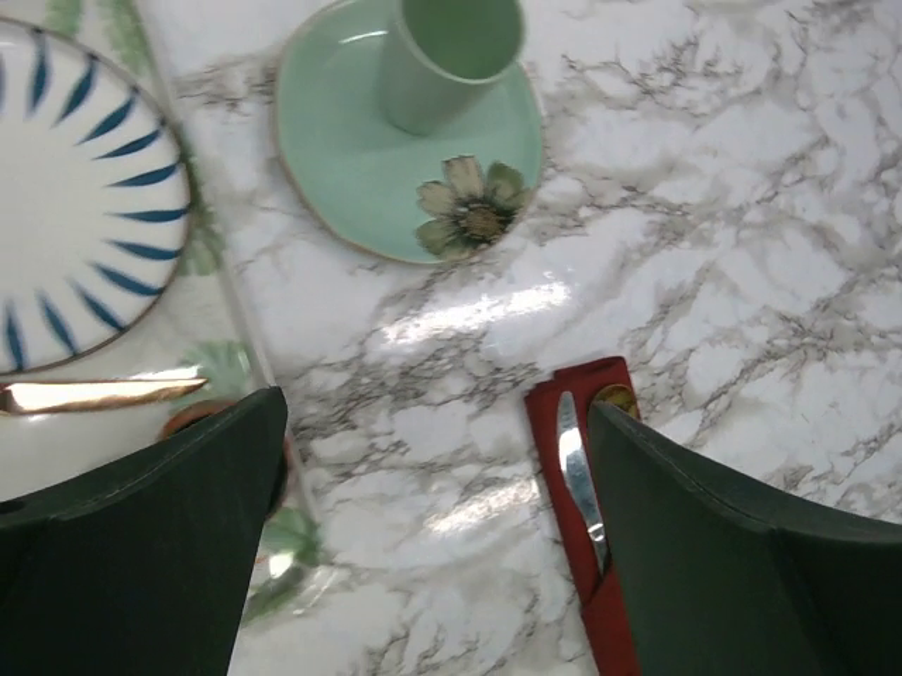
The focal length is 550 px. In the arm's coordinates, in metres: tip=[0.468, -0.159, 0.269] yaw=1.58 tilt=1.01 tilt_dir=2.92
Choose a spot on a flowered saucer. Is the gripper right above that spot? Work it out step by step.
Flowered saucer: at (433, 197)
Where the gripper would land: (327, 404)
Gap right in the picture ≈ 0.072 m
Gap up in the picture ≈ 0.150 m
Picture right, in the arm's axes = (cos(yaw), sin(yaw)) = (cos(1.58), sin(1.58)) = (-0.009, 1.000)
Picture up, in the arm's axes = (-sin(yaw), cos(yaw)) = (-1.000, -0.009)
Move = gap right × picture right + gap up × picture up = 0.072 × (-0.009, 1.000) + 0.150 × (-1.000, -0.009) = (-0.151, 0.071) m
New position = tip + move = (0.468, -0.159) + (-0.151, 0.071) = (0.317, -0.088) m
Length of the move = √((-0.151)² + 0.071²) = 0.167 m
Lined up (within 0.02 m)? 0.167 ≥ 0.02, so no
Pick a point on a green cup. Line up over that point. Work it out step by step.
Green cup: at (448, 49)
Where the gripper would land: (327, 404)
Gap right in the picture ≈ 0.069 m
Gap up in the picture ≈ 0.239 m
Picture right, in the arm's axes = (cos(yaw), sin(yaw)) = (cos(1.58), sin(1.58)) = (-0.009, 1.000)
Picture up, in the arm's axes = (-sin(yaw), cos(yaw)) = (-1.000, -0.009)
Move = gap right × picture right + gap up × picture up = 0.069 × (-0.009, 1.000) + 0.239 × (-1.000, -0.009) = (-0.240, 0.067) m
New position = tip + move = (0.468, -0.159) + (-0.240, 0.067) = (0.228, -0.092) m
Length of the move = √((-0.240)² + 0.067²) = 0.249 m
Lined up to begin with (within 0.02 m)? 0.249 ≥ 0.02, so no
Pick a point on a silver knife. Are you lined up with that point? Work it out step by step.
Silver knife: at (571, 454)
Where the gripper would land: (327, 404)
Gap right in the picture ≈ 0.182 m
Gap up in the picture ≈ -0.040 m
Picture right, in the arm's axes = (cos(yaw), sin(yaw)) = (cos(1.58), sin(1.58)) = (-0.009, 1.000)
Picture up, in the arm's axes = (-sin(yaw), cos(yaw)) = (-1.000, -0.009)
Move = gap right × picture right + gap up × picture up = 0.182 × (-0.009, 1.000) + (-0.040) × (-1.000, -0.009) = (0.038, 0.182) m
New position = tip + move = (0.468, -0.159) + (0.038, 0.182) = (0.506, 0.023) m
Length of the move = √(0.038² + 0.182²) = 0.186 m
Lined up (within 0.02 m)? 0.186 ≥ 0.02, so no
